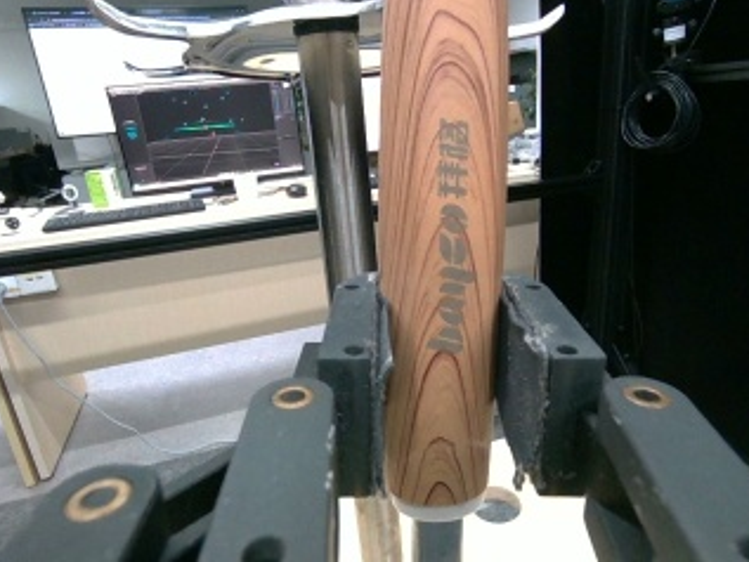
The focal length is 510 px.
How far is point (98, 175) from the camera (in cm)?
182.4
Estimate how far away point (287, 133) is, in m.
1.940
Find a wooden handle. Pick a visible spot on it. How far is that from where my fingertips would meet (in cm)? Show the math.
Where the fingertips would meet: pixel (440, 312), depth ≈ 11.4 cm
Wooden handle: pixel (445, 232), depth ≈ 9.2 cm
Ahead = object depth − fingertip depth = 9.2 − 11.4 = -2.2 cm
Right of the fingertips ≈ -0.1 cm
Down from the fingertips ≈ -1.6 cm
Total distance = √(ahead² + right² + down²) = √((-2.2)² + (-0.1)² + (-1.6)²) = 2.7 cm
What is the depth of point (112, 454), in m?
1.736
